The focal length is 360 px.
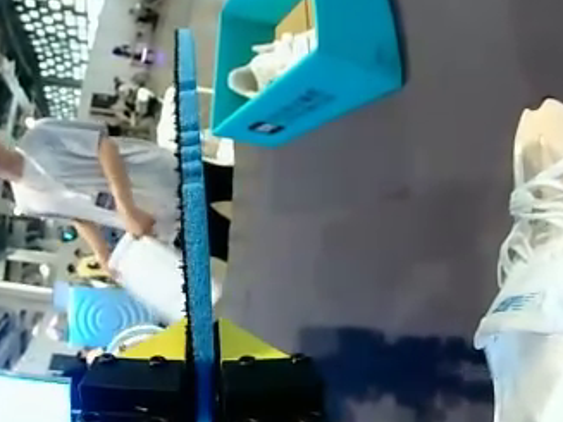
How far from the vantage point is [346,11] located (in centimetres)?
38.7

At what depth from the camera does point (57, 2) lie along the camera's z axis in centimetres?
518.4

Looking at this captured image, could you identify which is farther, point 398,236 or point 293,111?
point 293,111

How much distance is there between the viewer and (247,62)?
724 millimetres

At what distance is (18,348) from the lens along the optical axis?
5.284 metres

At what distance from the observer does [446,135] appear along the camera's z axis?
1.216ft

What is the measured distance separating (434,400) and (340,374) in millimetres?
174

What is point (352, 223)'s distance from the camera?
1.672ft

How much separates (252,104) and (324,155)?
14.8 centimetres

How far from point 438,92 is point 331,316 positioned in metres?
0.340

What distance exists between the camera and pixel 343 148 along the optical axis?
541 mm

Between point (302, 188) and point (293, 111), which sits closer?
point (293, 111)

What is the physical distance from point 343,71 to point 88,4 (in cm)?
734.1

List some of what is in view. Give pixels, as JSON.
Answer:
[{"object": "shoe", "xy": [558, 298]}, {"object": "insole", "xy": [190, 162]}]

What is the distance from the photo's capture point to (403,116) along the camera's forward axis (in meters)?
0.431

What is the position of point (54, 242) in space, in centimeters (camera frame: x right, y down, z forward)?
(-451.4, 69.8, 624.2)

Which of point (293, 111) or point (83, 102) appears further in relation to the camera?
point (83, 102)

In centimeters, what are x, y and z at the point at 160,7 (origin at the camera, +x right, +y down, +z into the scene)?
(-219.0, -396.1, 595.5)
